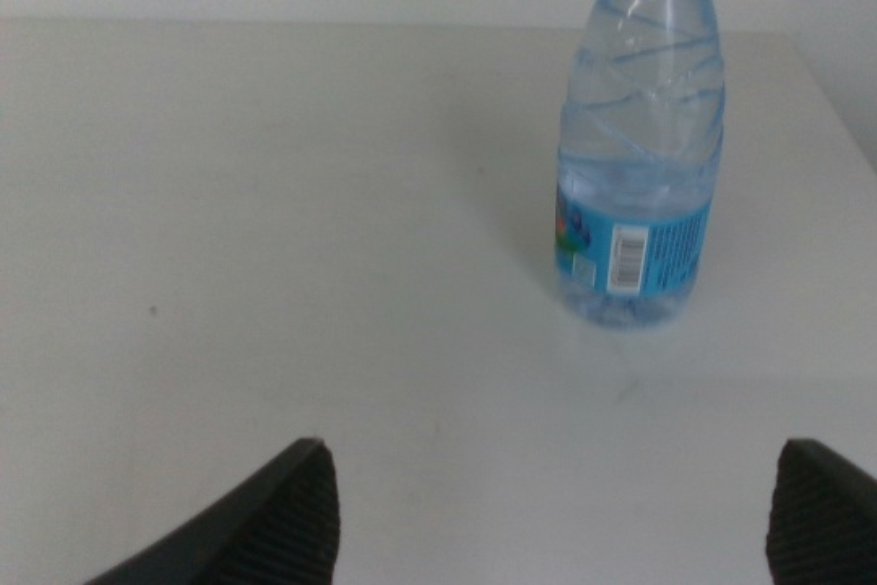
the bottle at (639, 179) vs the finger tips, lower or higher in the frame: higher
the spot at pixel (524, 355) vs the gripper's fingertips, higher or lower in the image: higher
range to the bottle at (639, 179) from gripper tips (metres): 0.17
